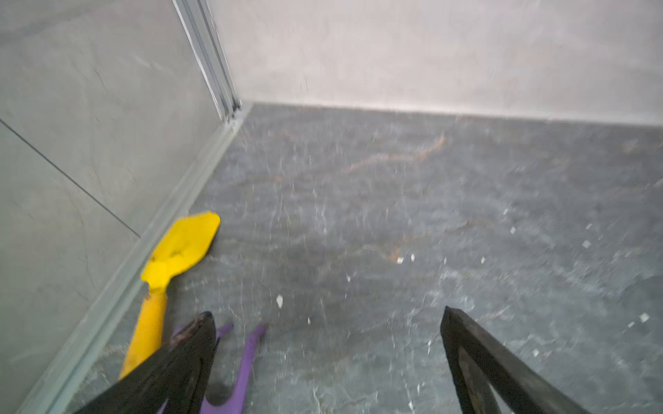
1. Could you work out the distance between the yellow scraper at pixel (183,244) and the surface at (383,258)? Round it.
about 0.21 m
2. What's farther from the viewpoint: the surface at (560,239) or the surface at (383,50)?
the surface at (383,50)
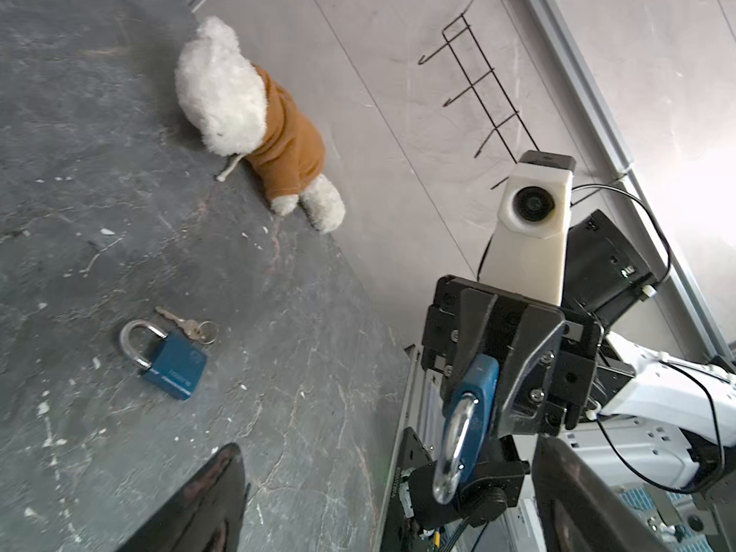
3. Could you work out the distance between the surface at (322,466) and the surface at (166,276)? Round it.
about 0.22 m
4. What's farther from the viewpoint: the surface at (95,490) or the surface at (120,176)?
the surface at (120,176)
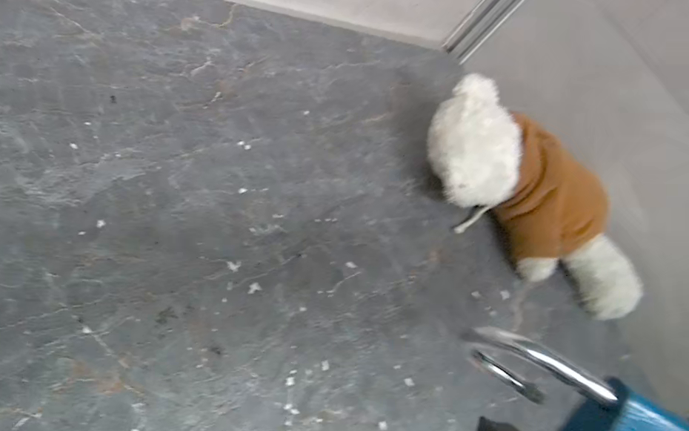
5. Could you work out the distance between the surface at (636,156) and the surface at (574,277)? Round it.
about 0.19 m
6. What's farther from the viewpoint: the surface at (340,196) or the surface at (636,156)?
the surface at (636,156)
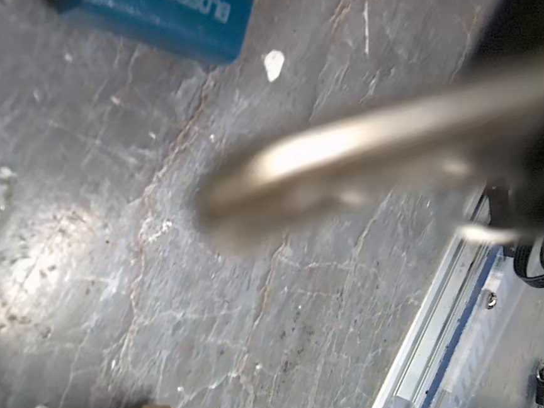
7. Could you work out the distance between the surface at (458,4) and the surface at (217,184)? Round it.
about 0.14 m
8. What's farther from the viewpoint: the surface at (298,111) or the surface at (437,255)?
the surface at (437,255)
